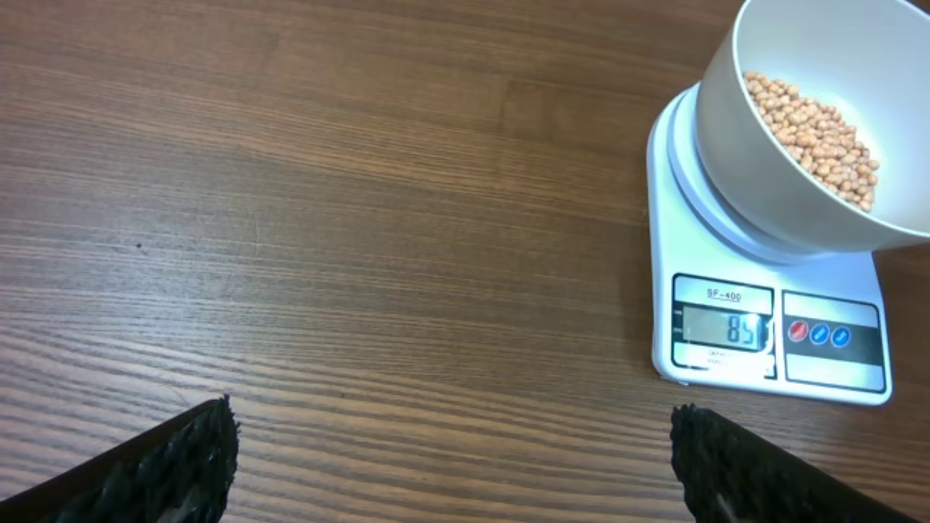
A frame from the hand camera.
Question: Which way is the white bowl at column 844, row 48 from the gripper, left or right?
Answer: Right.

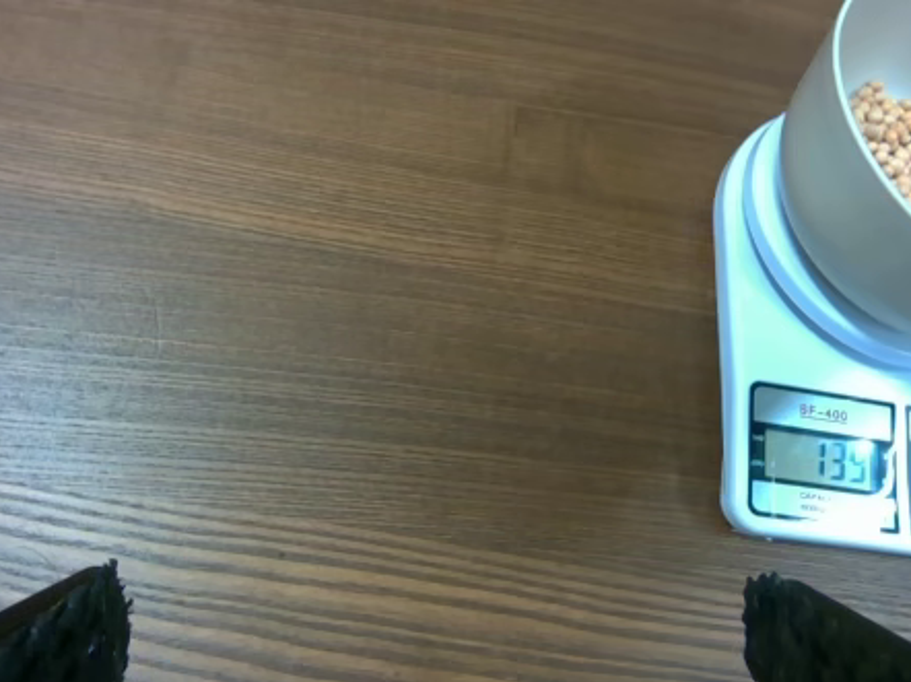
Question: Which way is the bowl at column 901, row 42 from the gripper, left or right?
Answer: Right.

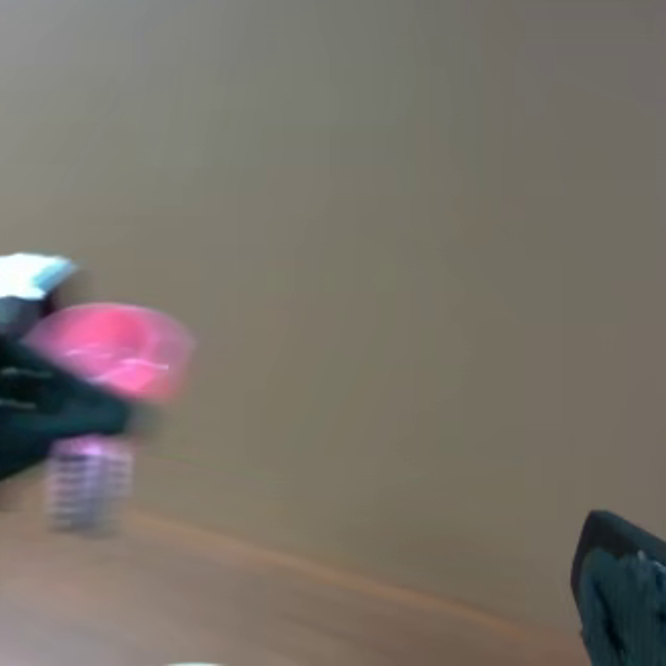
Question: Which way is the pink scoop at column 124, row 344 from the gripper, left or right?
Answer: Left.

